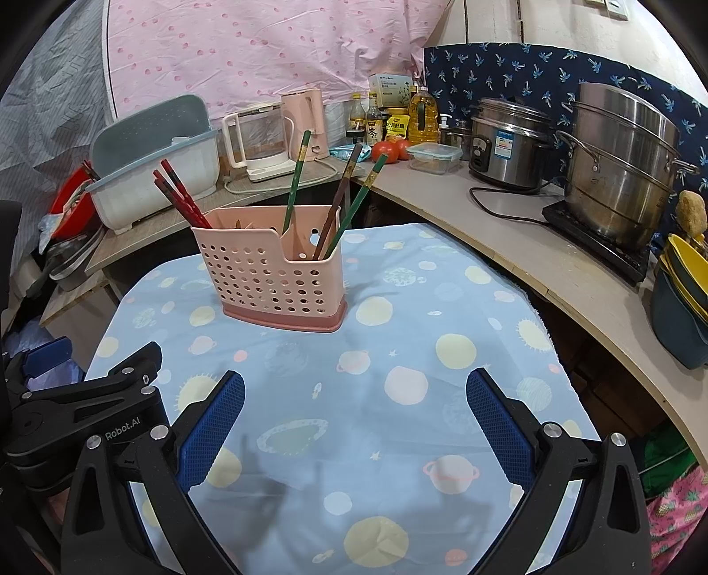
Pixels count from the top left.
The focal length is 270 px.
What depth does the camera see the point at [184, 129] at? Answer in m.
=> 0.613 m.
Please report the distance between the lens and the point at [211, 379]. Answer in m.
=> 0.292 m.
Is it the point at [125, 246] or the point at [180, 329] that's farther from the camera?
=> The point at [125, 246].
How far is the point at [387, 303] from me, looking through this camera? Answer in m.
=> 0.381 m.
